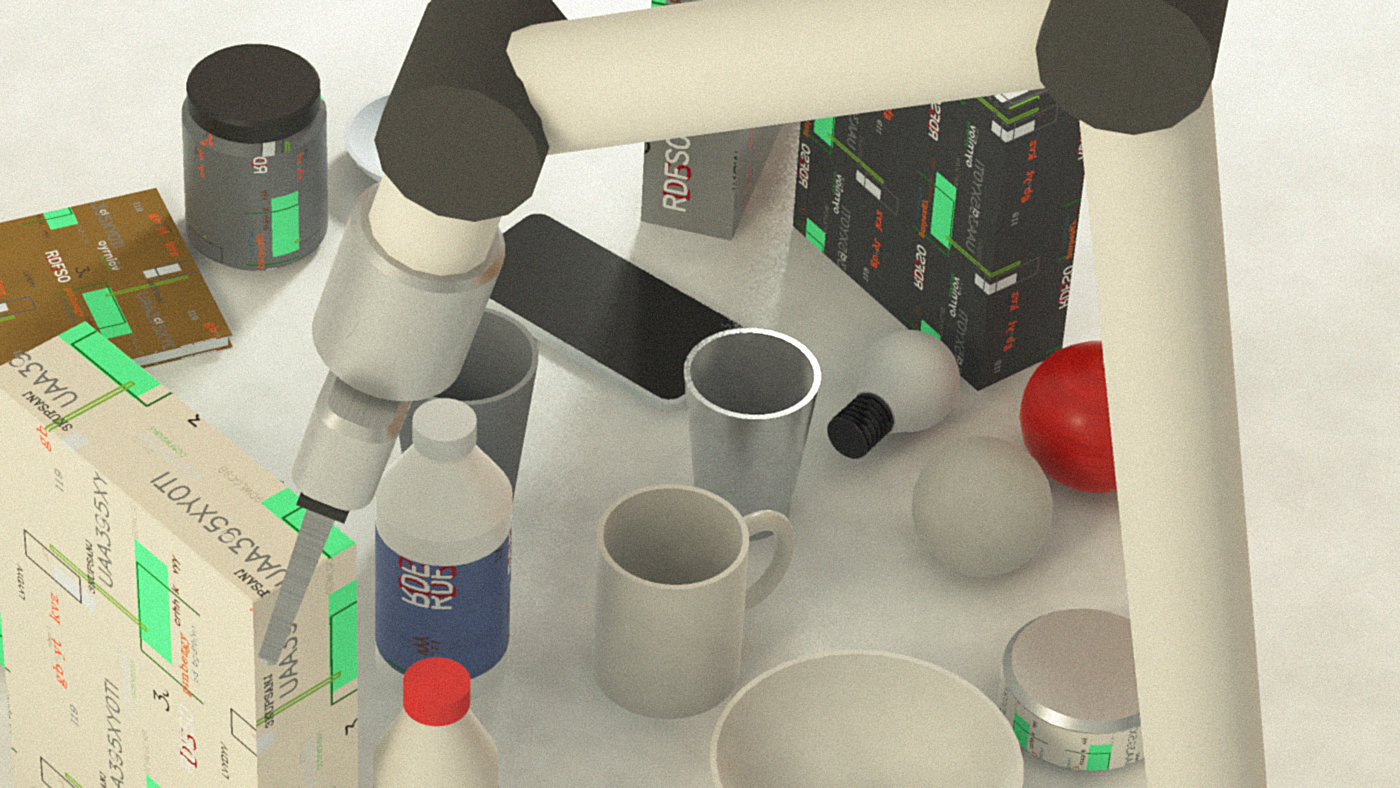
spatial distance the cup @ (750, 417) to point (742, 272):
0.8 ft.
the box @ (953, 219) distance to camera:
7.9 ft.
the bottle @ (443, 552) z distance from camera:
7.2 ft.
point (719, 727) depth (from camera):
7.2 ft.
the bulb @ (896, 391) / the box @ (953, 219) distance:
0.3 ft.
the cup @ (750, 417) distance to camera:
7.5 ft.
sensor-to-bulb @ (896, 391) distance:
7.8 ft.
